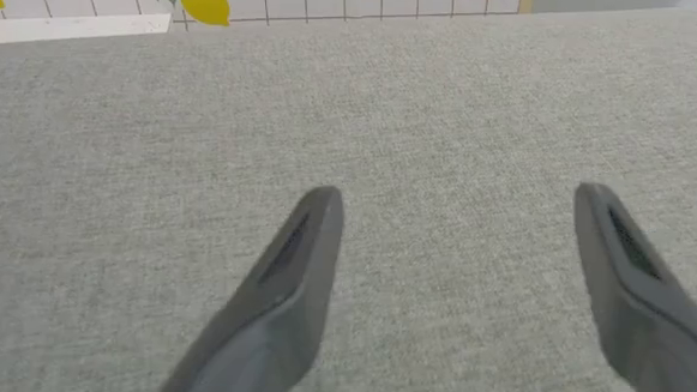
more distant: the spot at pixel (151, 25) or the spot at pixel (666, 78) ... The spot at pixel (151, 25)
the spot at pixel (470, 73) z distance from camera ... 22.1 cm
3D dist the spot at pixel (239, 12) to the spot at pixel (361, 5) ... 15.5 cm
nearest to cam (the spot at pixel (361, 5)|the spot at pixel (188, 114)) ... The spot at pixel (188, 114)
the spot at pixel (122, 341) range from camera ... 13.1 cm
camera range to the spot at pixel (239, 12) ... 74.8 cm
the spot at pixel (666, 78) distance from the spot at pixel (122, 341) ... 21.1 cm
